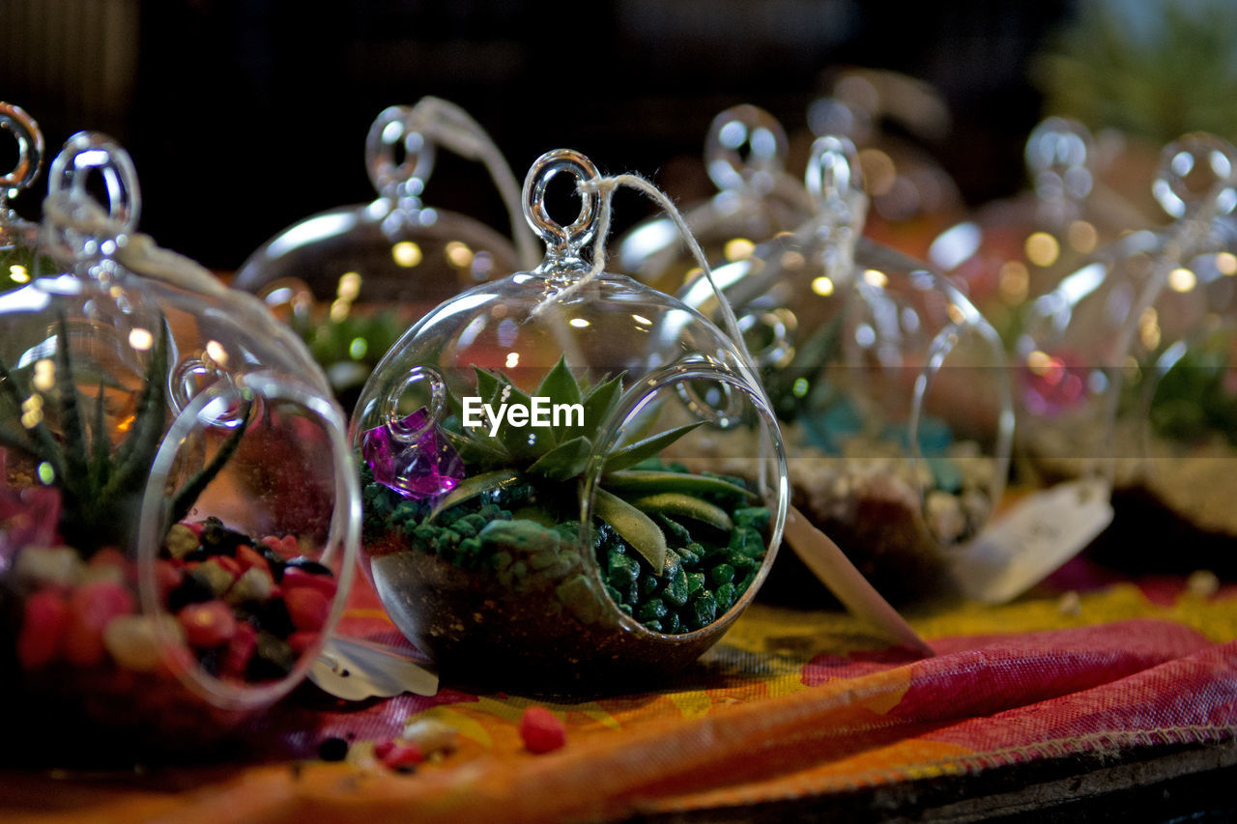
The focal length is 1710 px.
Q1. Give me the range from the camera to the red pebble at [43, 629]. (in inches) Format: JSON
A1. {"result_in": 10.8}

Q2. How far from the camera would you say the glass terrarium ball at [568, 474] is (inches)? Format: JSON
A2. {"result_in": 12.4}

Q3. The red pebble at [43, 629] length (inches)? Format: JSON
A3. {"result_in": 0.5}

